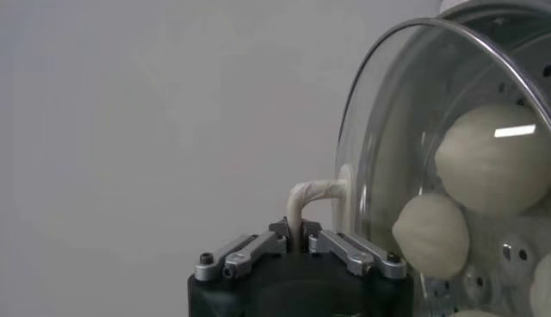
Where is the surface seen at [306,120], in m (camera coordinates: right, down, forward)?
(0.057, -0.075, 0.541)

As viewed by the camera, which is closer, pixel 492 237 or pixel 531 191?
pixel 531 191

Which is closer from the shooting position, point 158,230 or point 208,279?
point 208,279

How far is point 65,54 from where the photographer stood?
0.509 meters

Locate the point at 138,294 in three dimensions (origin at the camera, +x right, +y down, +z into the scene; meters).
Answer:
(-0.254, 0.245, 0.513)

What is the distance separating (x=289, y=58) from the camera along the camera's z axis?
541mm

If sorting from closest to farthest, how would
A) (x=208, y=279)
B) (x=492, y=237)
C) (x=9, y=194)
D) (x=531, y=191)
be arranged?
1. (x=208, y=279)
2. (x=531, y=191)
3. (x=492, y=237)
4. (x=9, y=194)

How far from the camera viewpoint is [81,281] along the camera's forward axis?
50.8 cm

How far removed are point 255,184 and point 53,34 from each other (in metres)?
0.454

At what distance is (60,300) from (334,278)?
23.00 inches

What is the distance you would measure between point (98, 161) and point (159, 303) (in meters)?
0.282

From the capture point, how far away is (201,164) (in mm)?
528

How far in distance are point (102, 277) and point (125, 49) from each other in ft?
1.374

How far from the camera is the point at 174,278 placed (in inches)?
20.38

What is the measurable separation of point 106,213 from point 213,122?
25.5cm

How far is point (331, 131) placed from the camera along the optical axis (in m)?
0.543

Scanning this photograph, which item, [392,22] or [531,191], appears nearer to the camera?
[531,191]

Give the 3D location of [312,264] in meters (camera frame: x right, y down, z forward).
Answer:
(0.020, 0.060, 0.162)

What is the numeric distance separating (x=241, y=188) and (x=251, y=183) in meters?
0.021

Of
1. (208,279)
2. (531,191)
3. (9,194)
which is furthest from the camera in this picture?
(9,194)

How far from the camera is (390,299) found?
0.134 metres

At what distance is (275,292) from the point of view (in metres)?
0.136

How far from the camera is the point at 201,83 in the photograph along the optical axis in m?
0.530
